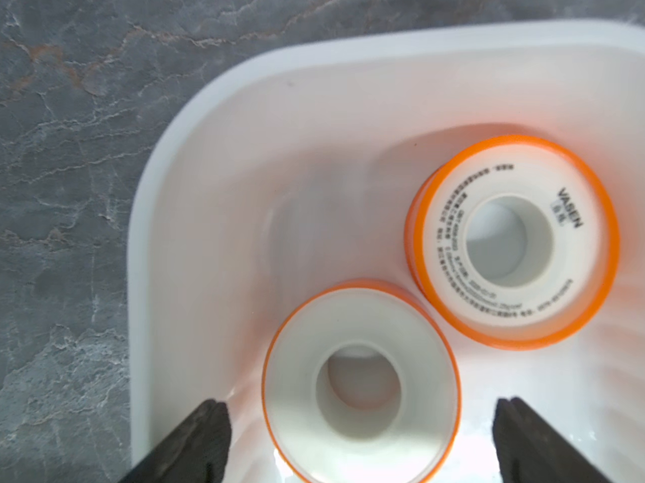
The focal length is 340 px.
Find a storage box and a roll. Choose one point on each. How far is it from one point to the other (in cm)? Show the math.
Storage box: at (402, 48), depth ≈ 8.6 cm
Roll: at (359, 325), depth ≈ 11.9 cm
Difference in the image plane ≈ 7.6 cm
Depth difference = 11.9 - 8.6 = 3.3 cm
Straight-line distance = √(difference in the image plane² + depth difference²) = √(7.6² + 3.3²) = 8.3 cm
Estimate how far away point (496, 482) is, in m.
0.14
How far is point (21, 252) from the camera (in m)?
0.16
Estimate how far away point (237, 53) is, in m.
0.16
